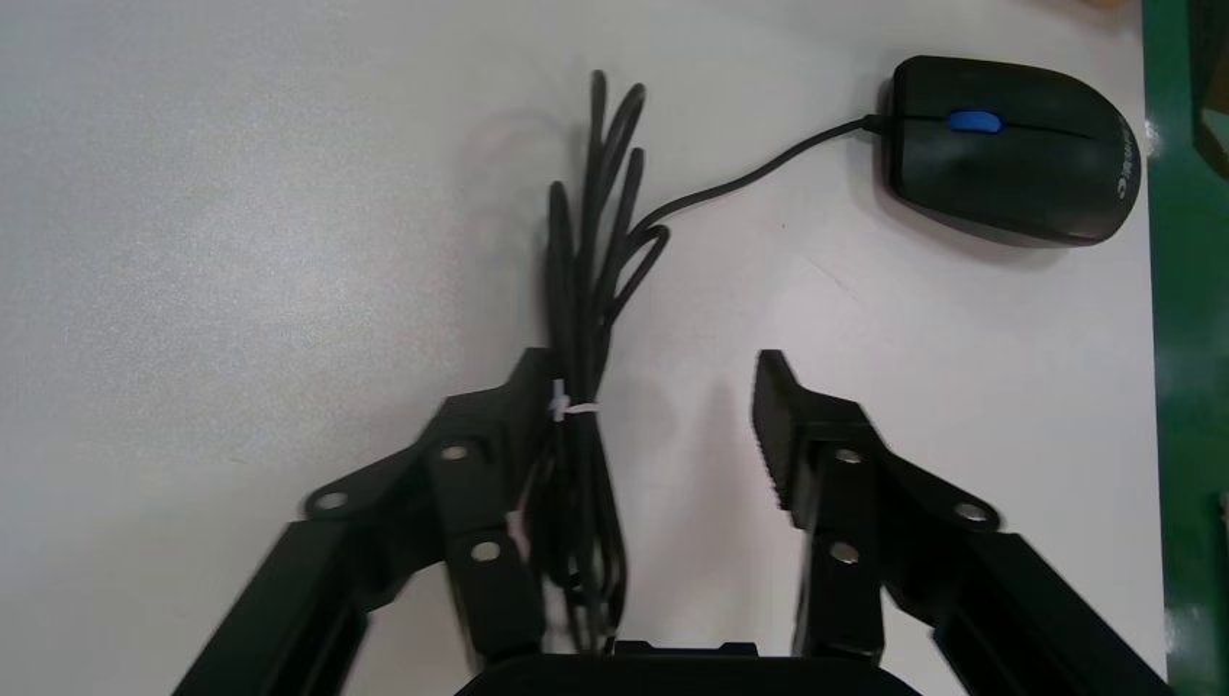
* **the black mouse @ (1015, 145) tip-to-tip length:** 9.0 centimeters
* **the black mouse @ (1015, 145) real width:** 5.5 centimeters
